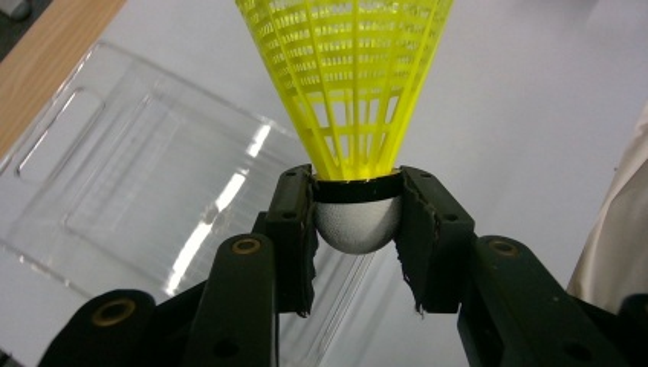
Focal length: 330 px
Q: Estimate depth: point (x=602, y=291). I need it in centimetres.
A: 28.1 cm
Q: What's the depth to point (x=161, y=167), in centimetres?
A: 30.5 cm
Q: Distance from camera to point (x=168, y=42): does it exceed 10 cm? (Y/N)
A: Y
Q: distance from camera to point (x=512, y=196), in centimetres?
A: 29.2 cm
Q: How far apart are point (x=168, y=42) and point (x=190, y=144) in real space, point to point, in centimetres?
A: 11.3 cm
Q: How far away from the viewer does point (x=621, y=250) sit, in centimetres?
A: 28.9 cm
